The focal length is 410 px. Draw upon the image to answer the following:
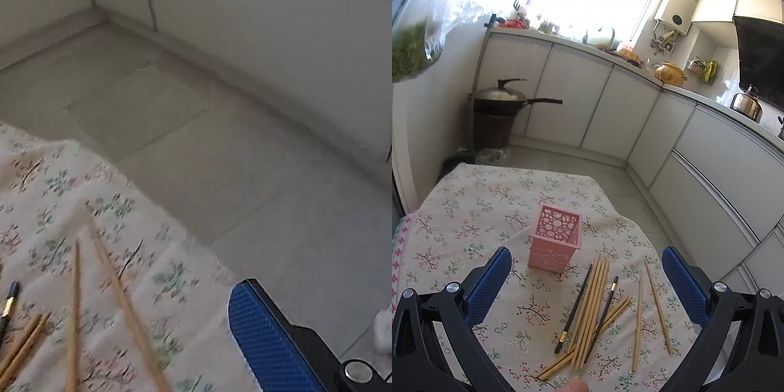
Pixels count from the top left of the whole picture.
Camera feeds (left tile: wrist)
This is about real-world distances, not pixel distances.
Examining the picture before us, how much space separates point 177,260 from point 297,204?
0.423 metres

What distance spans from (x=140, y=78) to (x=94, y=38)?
0.362 meters

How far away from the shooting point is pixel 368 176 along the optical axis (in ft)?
2.530

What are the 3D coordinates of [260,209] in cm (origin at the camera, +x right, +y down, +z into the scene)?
(11.9, 2.5, 74.5)

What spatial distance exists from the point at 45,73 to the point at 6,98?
148 millimetres

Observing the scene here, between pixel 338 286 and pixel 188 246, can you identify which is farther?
pixel 338 286

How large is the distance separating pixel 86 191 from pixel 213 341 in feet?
0.737

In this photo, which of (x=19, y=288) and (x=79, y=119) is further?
(x=79, y=119)

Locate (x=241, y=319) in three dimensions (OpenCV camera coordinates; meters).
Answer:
(0.014, 0.033, 0.110)

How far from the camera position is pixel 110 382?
301mm

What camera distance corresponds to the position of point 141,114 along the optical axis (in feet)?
3.196

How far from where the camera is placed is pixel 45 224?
417mm

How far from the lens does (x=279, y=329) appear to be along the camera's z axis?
0.094 metres

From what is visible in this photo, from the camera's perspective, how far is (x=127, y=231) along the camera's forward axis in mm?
403

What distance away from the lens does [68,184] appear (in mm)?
457

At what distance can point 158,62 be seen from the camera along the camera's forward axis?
114.4cm

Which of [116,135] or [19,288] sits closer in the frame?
[19,288]
